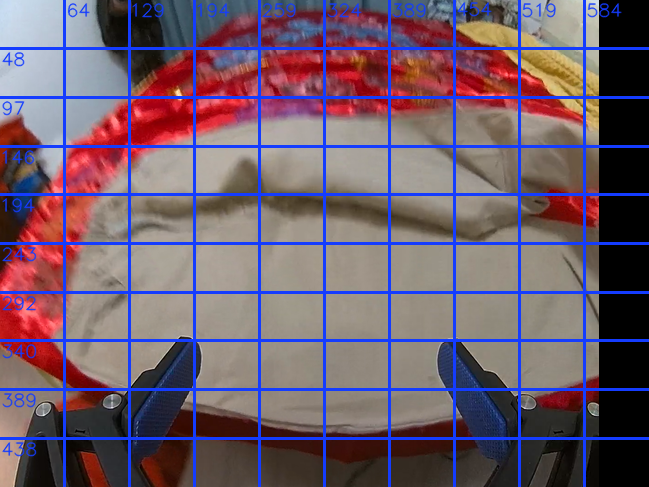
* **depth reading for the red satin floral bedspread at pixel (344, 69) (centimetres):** 49.2
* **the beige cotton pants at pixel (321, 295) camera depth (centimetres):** 23.0
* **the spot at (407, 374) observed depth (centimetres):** 18.4
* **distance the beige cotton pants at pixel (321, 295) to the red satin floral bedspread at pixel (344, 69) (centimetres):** 48.0
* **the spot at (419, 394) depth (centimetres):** 17.3
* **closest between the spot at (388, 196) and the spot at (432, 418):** spot at (432, 418)
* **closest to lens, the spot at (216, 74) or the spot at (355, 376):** spot at (355, 376)
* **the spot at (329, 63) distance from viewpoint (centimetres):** 49.1
